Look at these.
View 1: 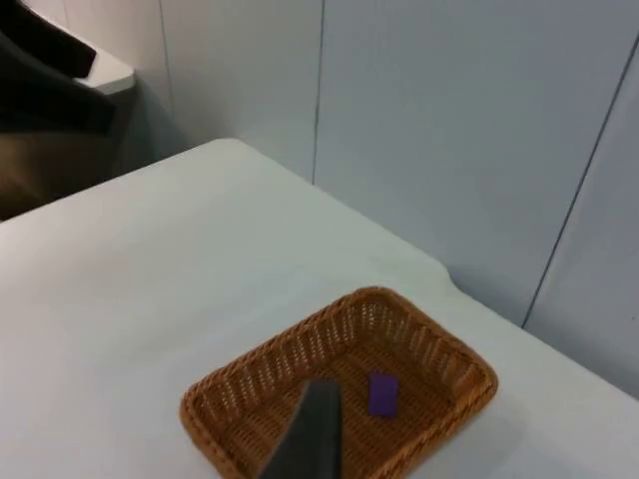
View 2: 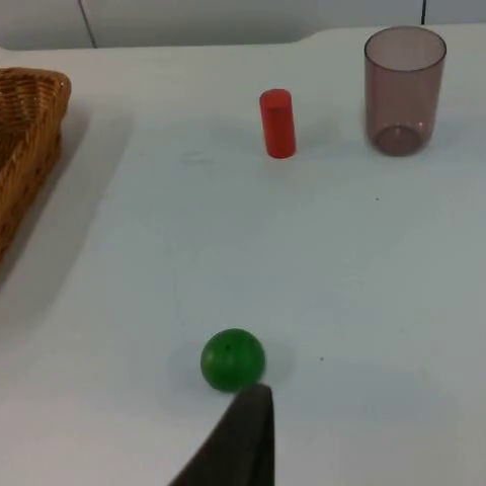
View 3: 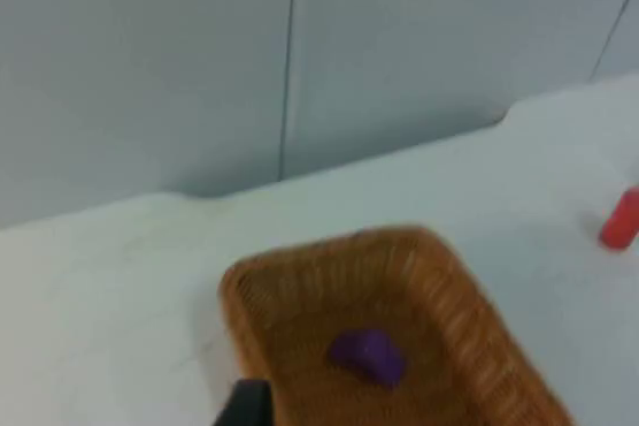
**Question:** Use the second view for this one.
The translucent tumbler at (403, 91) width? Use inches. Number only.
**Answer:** 2.5

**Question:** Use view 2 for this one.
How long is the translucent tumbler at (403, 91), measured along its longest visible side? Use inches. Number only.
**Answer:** 4.4

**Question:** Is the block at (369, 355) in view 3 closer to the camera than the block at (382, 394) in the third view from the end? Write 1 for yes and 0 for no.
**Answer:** 1

